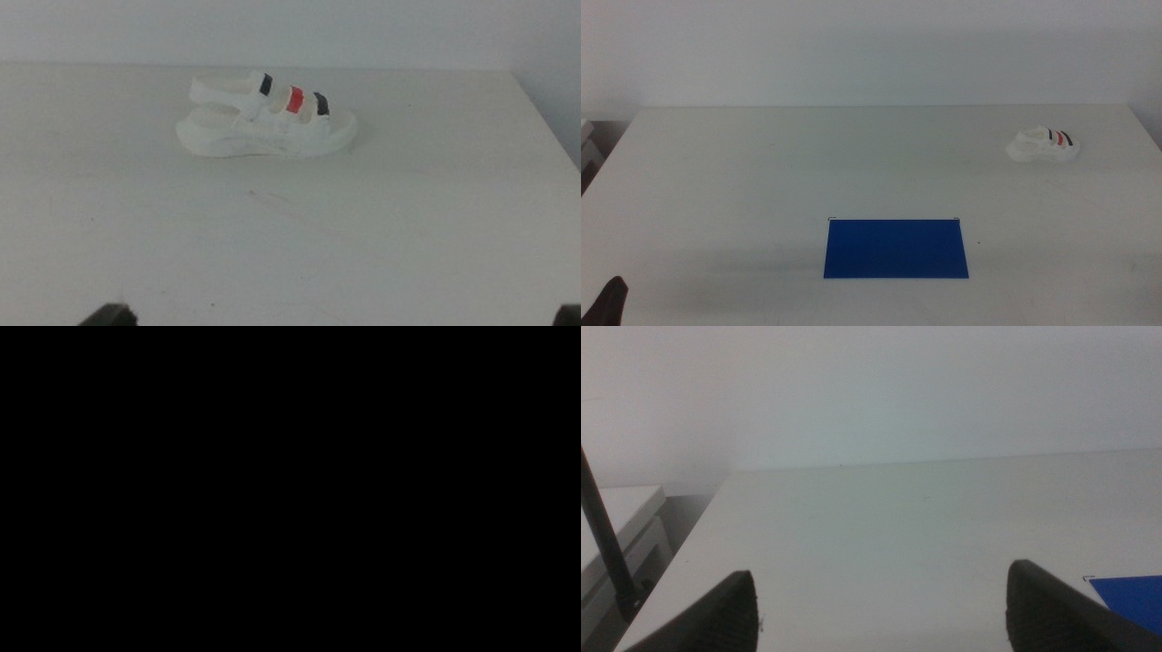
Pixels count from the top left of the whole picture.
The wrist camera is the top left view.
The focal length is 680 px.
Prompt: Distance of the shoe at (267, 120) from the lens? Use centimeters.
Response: Approximately 47.2 centimeters.

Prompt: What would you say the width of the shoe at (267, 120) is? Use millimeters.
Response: Approximately 58 millimeters.

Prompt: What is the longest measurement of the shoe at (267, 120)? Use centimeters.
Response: Approximately 12.6 centimeters.

